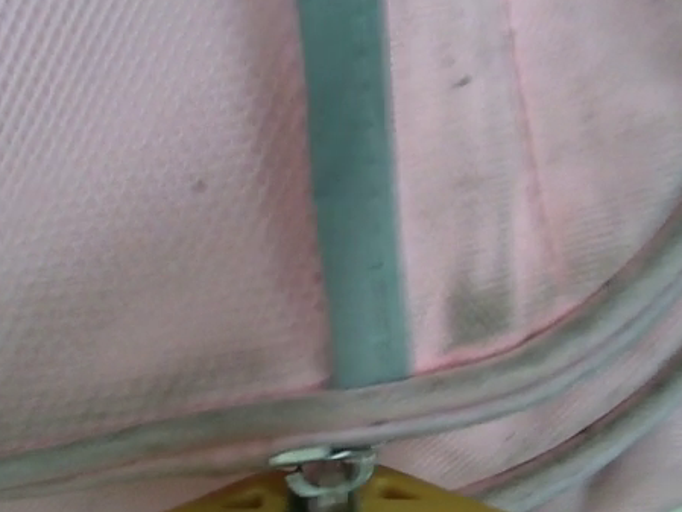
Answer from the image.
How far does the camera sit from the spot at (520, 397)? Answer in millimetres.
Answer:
87 millimetres
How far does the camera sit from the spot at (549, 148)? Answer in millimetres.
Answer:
92 millimetres
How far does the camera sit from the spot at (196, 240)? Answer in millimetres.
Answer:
77 millimetres
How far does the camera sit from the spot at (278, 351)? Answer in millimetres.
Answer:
81 millimetres
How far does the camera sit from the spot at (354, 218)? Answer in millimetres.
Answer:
78 millimetres
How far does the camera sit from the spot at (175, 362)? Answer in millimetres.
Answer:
80 millimetres
